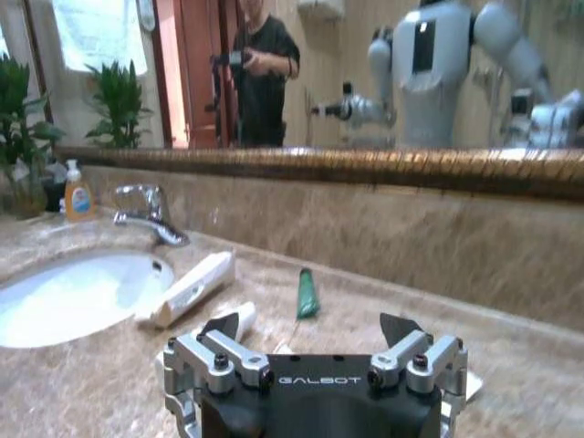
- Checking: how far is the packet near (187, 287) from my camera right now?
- 47.8 centimetres
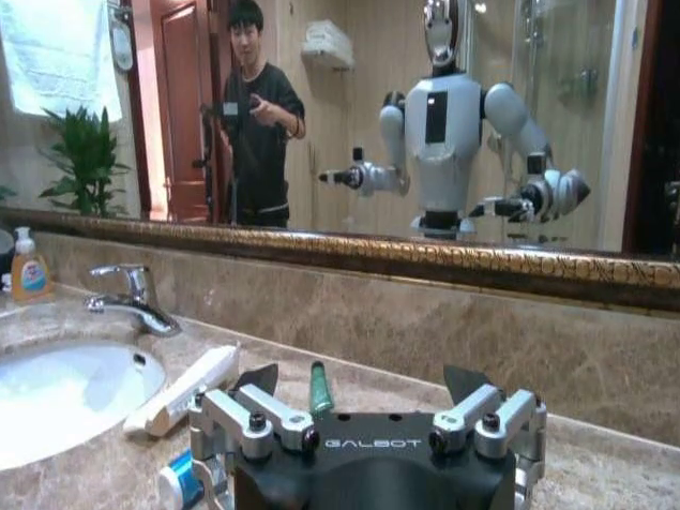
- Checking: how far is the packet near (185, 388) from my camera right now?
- 50.2 centimetres
